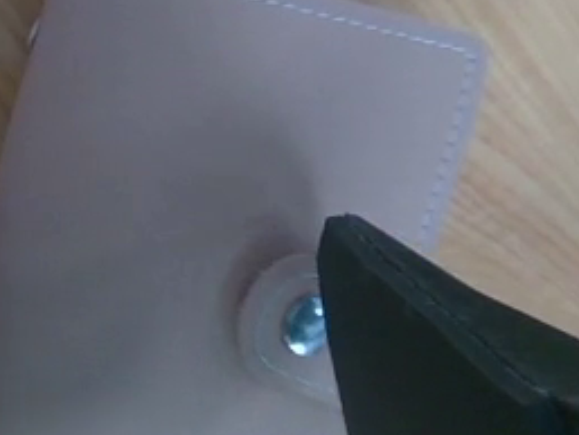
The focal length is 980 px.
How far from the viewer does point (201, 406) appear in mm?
160

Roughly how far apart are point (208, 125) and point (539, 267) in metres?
0.091

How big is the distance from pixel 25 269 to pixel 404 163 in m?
0.064

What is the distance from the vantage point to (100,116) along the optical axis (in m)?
0.142

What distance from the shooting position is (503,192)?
0.203m

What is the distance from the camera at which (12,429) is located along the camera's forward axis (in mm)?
148

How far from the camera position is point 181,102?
14.7cm

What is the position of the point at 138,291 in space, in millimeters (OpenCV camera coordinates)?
(-23, 11, 150)

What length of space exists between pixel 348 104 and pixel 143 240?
0.039 meters

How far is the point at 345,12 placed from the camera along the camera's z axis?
0.513 ft

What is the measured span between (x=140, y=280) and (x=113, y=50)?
36 millimetres

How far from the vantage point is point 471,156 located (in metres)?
0.197

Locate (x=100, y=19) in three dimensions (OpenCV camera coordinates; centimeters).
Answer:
(-2.8, -2.9, 13.9)

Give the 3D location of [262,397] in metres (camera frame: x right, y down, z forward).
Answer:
(-0.005, 0.029, 0.164)

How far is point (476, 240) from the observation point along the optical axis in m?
0.203

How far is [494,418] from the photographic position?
94 millimetres

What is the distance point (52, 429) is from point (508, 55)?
0.359 ft
